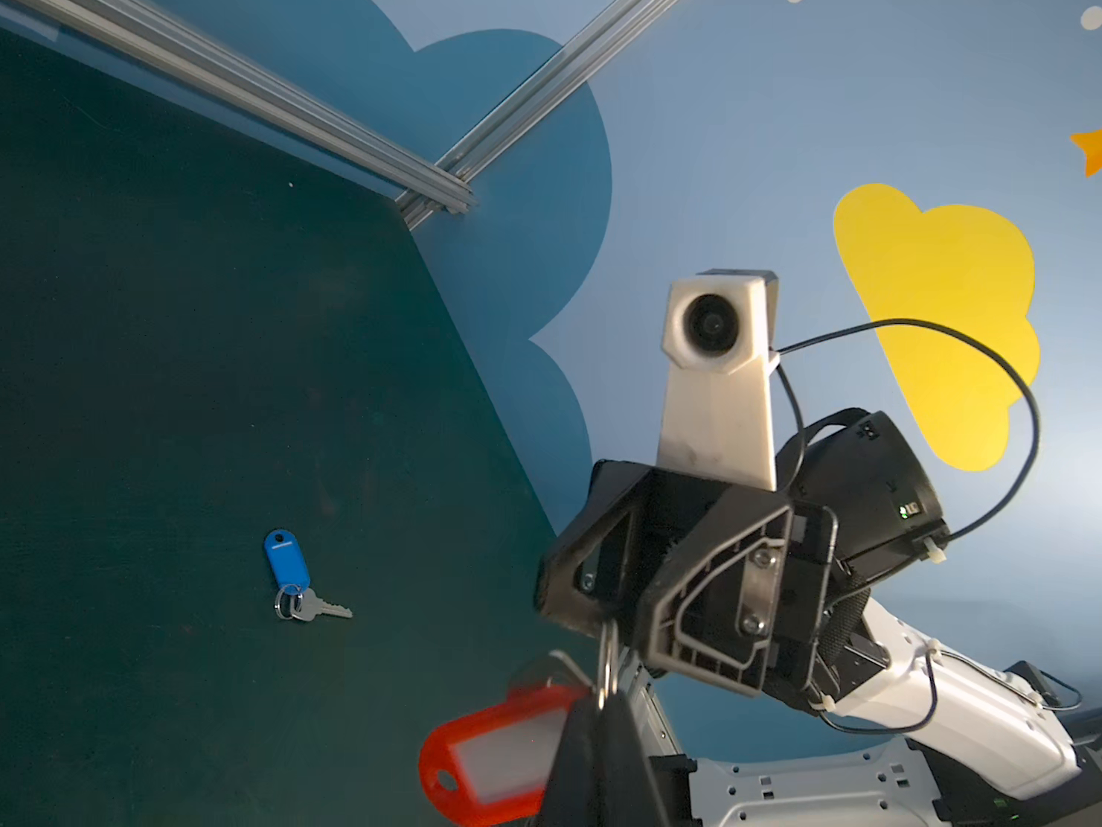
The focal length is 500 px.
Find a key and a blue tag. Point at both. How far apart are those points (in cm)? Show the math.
Key: pixel (311, 605), depth ≈ 37.2 cm
Blue tag: pixel (281, 545), depth ≈ 36.9 cm
Gap in the image plane ≈ 4.7 cm
Depth gap = 37.2 - 36.9 = 0.3 cm
Straight-line distance = √(gap in the image plane² + depth gap²) = √(4.7² + 0.3²) = 4.7 cm
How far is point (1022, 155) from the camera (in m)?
0.550
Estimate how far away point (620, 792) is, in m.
0.068
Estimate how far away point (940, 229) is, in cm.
58.3
